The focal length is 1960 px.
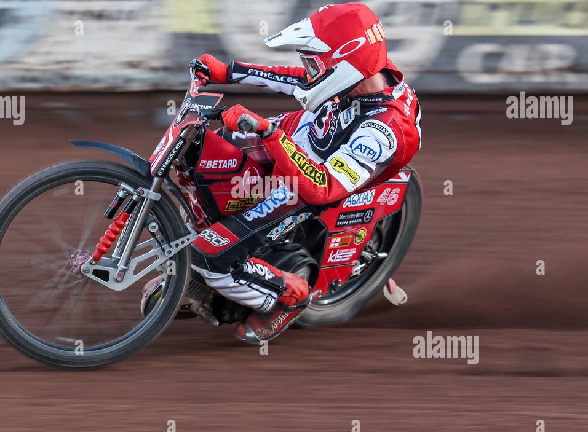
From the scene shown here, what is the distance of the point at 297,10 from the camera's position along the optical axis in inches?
717

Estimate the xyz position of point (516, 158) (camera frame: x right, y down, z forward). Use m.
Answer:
(1.93, -0.50, 17.06)

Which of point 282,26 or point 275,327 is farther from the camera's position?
point 282,26

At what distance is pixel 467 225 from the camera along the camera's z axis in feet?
47.8

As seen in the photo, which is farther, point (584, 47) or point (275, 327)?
point (584, 47)

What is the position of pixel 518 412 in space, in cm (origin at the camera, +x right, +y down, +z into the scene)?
(105, 92, 920)

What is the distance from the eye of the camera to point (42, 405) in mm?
8788

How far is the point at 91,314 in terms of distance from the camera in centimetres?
963

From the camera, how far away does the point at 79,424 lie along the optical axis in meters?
8.56

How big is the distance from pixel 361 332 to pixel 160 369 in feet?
5.75

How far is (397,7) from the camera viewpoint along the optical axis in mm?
18221

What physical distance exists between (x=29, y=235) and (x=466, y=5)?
32.2ft

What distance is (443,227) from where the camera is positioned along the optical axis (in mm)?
14479

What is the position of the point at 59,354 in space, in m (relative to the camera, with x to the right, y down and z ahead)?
(-1.12, 0.66, 9.31)

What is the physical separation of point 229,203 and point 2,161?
6.67 meters

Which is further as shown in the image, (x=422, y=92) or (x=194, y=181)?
(x=422, y=92)

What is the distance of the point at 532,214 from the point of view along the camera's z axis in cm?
1502

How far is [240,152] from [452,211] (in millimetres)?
5491

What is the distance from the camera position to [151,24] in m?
18.0

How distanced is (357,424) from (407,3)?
993cm

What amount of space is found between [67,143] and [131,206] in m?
7.92
